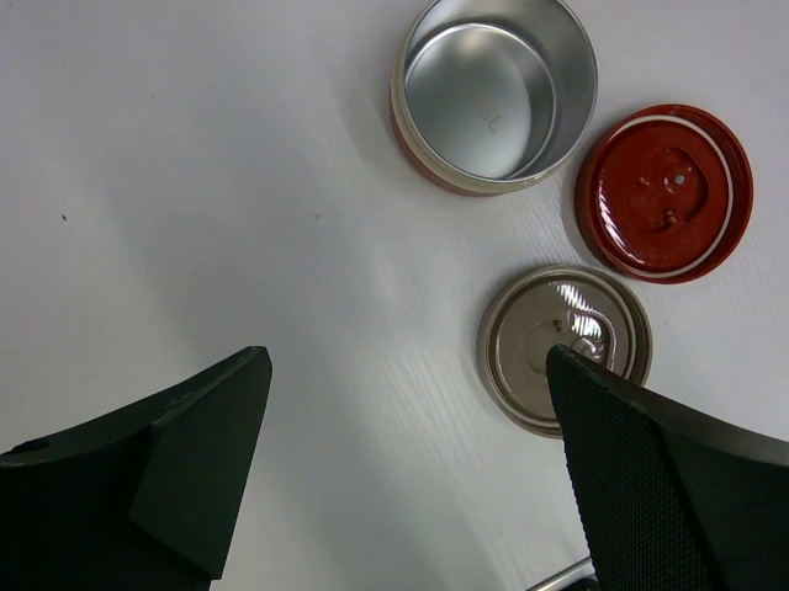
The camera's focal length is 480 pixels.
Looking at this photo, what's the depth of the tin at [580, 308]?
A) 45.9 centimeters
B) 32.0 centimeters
B)
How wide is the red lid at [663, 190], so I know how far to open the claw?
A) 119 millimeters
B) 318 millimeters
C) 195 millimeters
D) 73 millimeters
A)
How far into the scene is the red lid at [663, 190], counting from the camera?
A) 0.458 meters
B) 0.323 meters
B)
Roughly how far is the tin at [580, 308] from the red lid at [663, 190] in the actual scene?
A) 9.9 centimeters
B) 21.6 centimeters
A)
